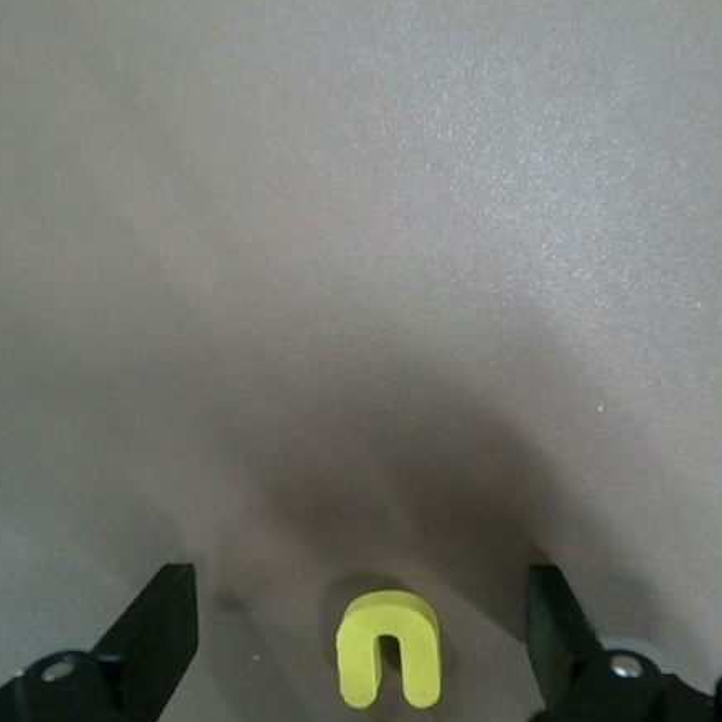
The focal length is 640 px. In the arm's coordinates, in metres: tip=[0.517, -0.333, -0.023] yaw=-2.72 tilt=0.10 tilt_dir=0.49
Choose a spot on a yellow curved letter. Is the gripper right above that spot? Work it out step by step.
Yellow curved letter: at (388, 614)
Going straight down, the gripper lands at: (362, 583)
Error right in the image ~ 0.008 m
Error up in the image ~ 0.002 m
Image right, in the arm's axes = (cos(yaw), sin(yaw)) = (cos(-2.72), sin(-2.72)) = (-0.912, -0.409)
Image up, in the arm's axes = (-sin(yaw), cos(yaw)) = (0.409, -0.912)
Move = error right * image right + error up * image up = 0.008 * (-0.912, -0.409) + 0.002 * (0.409, -0.912) = (-0.006, -0.005) m
New position = tip + move = (0.517, -0.333) + (-0.006, -0.005) = (0.511, -0.338) m
Distance to move = sqrt((-0.006)**2 + (-0.005)**2) = 0.008 m
Lined up (within 0.02 m)? 0.008 < 0.02, so yes
